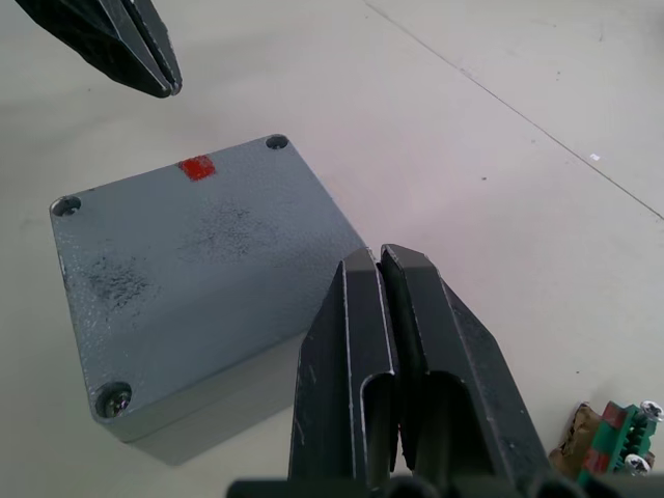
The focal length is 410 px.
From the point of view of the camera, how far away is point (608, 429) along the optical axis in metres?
0.130

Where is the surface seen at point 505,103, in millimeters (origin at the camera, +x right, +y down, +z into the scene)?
(113, -92, 261)

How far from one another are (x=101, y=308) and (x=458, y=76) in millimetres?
264

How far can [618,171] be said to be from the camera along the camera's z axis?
22.5cm

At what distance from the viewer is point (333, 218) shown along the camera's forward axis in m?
0.119

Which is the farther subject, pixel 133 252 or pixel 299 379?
pixel 133 252

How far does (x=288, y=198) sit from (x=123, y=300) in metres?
0.053

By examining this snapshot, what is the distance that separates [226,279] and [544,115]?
237 mm

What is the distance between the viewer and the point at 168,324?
0.317 feet

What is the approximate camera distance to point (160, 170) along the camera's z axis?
128 mm

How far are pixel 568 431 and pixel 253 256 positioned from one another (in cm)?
12.4

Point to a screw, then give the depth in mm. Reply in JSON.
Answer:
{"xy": [115, 398], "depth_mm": 87}

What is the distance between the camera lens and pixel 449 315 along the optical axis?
68 mm

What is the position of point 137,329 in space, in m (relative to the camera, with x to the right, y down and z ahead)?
(-0.046, 0.020, 0.096)

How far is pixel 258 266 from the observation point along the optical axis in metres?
0.108

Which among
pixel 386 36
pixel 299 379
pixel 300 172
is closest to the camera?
pixel 299 379

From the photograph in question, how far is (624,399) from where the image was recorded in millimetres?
148

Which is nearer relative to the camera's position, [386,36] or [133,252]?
[133,252]
